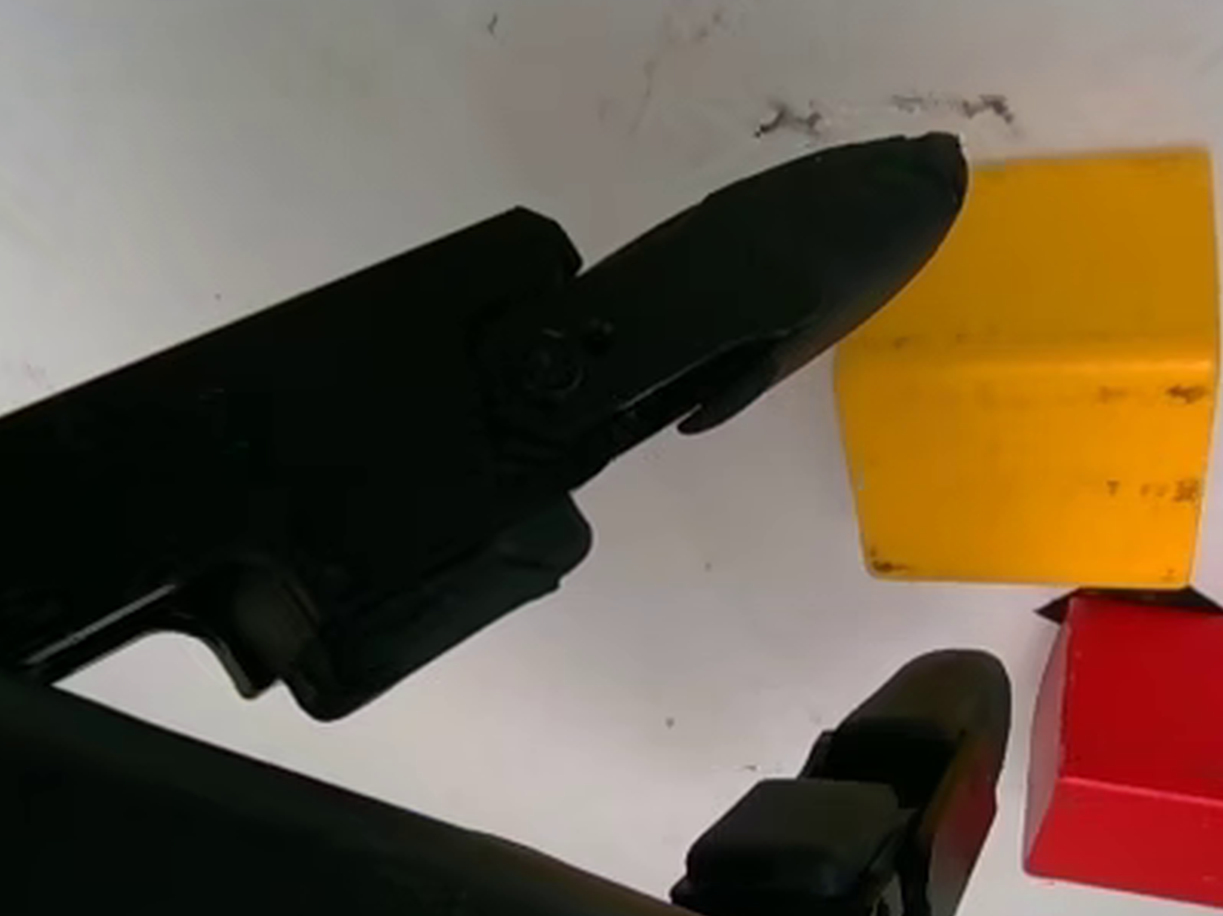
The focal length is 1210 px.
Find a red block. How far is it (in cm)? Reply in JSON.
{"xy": [1175, 715], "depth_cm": 23.9}
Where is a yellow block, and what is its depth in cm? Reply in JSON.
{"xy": [1025, 399], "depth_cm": 15.8}
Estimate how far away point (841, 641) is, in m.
0.296
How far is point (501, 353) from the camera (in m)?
0.087
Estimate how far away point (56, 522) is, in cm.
7.1
